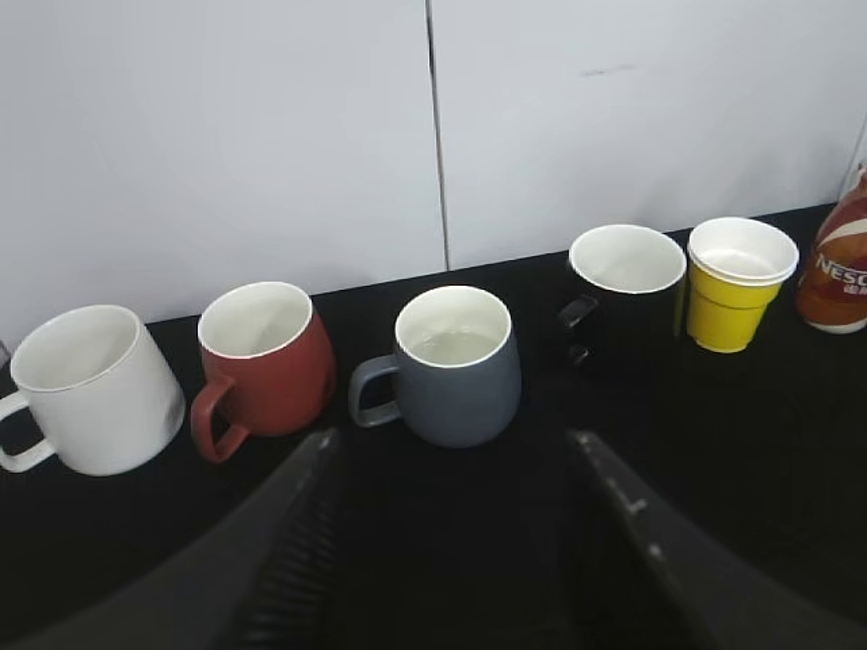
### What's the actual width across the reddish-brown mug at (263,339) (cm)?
8.8

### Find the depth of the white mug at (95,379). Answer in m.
0.429

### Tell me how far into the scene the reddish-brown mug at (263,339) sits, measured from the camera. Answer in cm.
51.4

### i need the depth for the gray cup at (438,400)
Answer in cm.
43.4

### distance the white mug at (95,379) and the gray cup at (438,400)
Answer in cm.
21.9

